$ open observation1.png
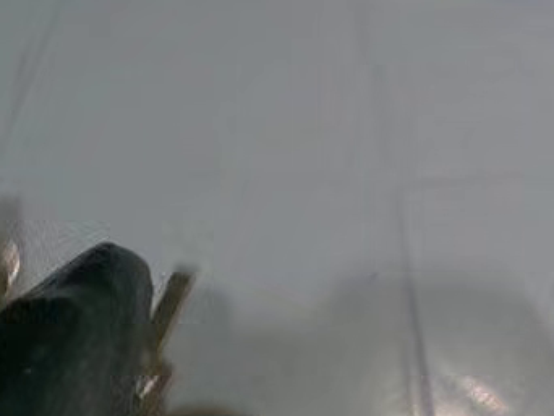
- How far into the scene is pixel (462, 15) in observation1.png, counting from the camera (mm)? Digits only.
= 275
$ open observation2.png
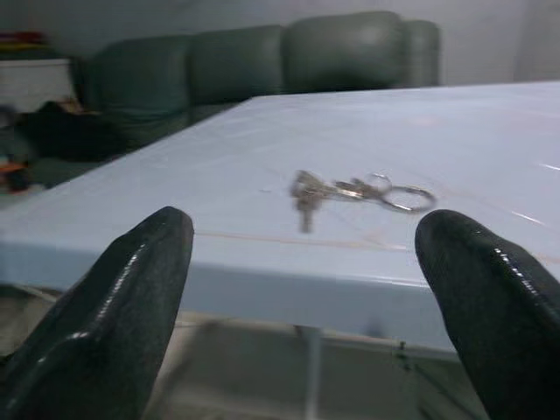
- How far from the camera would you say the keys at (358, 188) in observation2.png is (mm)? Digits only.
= 290
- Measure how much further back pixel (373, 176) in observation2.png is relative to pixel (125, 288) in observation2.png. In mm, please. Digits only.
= 256
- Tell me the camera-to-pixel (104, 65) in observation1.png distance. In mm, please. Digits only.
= 207
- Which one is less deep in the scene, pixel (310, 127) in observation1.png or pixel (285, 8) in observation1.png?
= pixel (310, 127) in observation1.png
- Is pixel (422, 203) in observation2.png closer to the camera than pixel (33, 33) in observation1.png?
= no
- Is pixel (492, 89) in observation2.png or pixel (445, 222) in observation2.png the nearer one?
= pixel (445, 222) in observation2.png
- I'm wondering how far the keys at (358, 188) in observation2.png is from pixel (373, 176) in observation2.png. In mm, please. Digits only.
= 37
